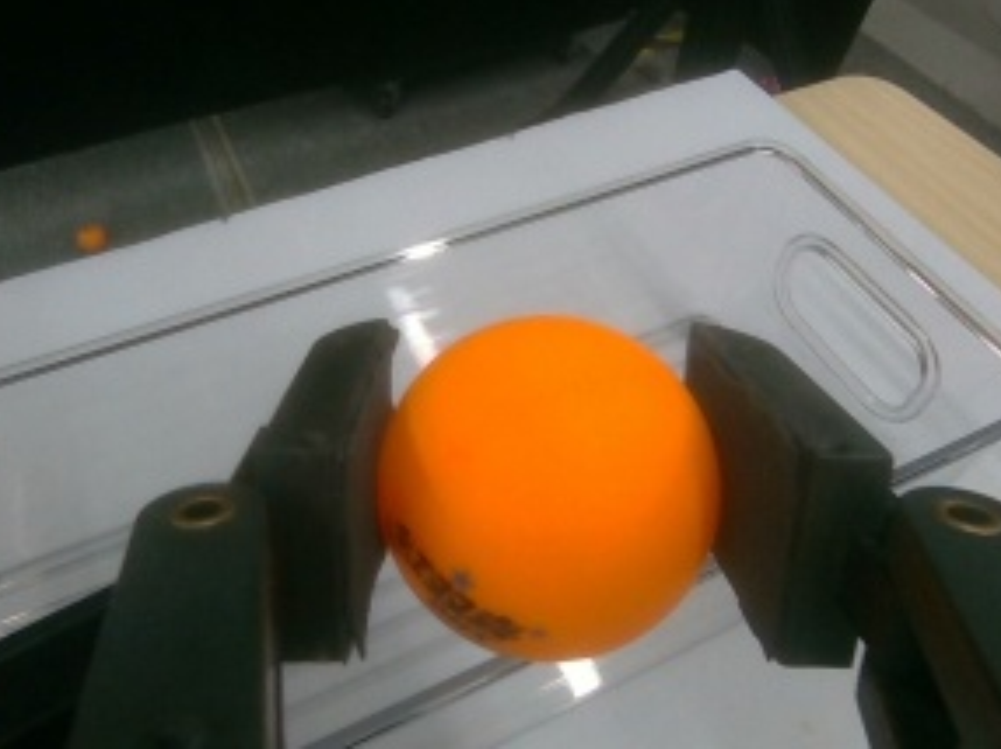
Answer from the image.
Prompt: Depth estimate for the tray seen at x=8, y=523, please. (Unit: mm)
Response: 207

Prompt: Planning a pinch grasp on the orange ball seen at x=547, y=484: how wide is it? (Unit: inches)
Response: 1.4

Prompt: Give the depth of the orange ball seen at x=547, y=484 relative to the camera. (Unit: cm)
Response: 7.5

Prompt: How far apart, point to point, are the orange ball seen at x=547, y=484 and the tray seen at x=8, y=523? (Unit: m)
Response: 0.192

